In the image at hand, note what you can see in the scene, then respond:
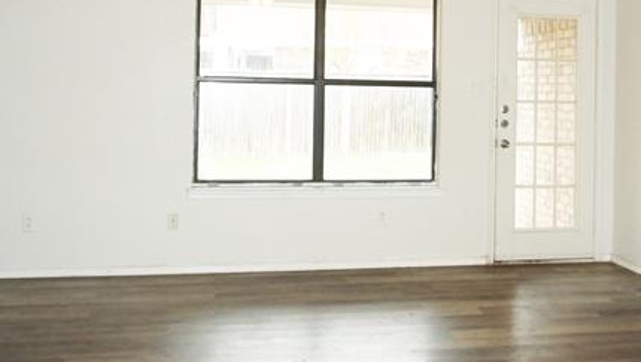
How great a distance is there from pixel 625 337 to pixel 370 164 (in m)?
2.20

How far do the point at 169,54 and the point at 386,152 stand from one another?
1.64 metres

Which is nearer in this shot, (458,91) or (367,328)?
(367,328)

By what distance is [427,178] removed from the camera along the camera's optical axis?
5.75 meters

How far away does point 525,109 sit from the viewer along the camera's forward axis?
227 inches

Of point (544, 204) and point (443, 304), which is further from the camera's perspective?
point (544, 204)

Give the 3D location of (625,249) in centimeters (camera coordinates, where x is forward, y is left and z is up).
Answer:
(567, -220, -49)

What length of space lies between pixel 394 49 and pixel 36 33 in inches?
93.3

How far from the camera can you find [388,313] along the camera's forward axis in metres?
4.59

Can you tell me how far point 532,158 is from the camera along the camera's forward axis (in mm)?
5807

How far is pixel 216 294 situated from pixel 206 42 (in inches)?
66.3

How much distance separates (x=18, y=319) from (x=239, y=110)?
1873 mm

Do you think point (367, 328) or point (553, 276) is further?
point (553, 276)

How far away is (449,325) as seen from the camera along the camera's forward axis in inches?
172

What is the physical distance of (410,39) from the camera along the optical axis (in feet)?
18.5

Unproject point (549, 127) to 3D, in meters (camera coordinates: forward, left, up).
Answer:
(5.79, -1.70, 0.39)

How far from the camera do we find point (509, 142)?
574cm

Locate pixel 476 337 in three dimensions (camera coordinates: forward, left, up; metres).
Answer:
(4.16, -0.81, -0.79)

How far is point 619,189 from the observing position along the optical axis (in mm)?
5746

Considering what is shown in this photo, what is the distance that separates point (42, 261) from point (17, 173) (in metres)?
0.59

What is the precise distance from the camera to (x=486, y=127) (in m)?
5.69
